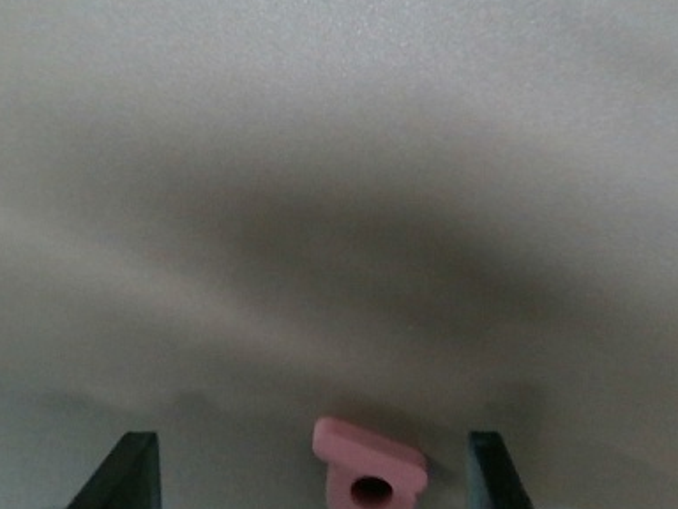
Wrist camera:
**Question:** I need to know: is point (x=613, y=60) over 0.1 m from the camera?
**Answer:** Yes.

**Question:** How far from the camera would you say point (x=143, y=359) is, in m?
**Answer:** 0.188 m.

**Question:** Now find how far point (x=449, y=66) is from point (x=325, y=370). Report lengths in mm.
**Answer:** 86 mm.

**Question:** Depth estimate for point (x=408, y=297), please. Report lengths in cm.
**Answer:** 18.1 cm.

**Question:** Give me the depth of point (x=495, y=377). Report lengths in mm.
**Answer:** 187 mm.

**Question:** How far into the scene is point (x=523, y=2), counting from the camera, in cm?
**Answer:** 15.7 cm.

